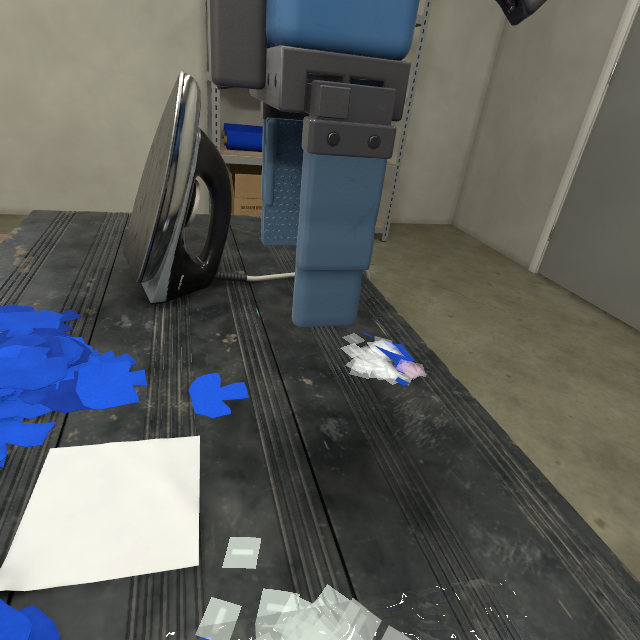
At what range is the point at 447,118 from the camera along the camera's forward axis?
2941 mm

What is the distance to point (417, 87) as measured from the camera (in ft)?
9.133

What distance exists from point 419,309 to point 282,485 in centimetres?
173.7

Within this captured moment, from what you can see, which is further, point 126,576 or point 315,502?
point 315,502

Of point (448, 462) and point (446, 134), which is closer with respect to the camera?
point (448, 462)

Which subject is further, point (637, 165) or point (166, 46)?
point (166, 46)

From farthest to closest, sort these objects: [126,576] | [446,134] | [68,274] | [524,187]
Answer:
[446,134]
[524,187]
[68,274]
[126,576]

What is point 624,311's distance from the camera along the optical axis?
81.72 inches

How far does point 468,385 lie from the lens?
1.495 m

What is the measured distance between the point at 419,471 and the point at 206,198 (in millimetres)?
2701

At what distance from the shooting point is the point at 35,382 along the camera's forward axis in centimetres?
38.4

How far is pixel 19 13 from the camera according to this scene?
208.8 cm

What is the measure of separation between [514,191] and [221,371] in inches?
109.57

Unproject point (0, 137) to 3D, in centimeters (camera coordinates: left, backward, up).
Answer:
(171.9, -230.7, 98.2)

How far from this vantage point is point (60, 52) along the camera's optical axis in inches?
86.70

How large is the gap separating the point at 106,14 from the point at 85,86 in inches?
14.45

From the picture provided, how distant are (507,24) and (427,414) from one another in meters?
3.209

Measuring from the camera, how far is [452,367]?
1.584 m

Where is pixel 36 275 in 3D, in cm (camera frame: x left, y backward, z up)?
(37.9, -57.2, 5.9)

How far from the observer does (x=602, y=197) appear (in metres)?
2.157

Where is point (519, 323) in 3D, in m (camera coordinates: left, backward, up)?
(-0.914, -1.965, -0.016)

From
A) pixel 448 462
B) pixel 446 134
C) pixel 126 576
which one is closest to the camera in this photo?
pixel 126 576

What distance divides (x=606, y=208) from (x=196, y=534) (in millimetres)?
2496
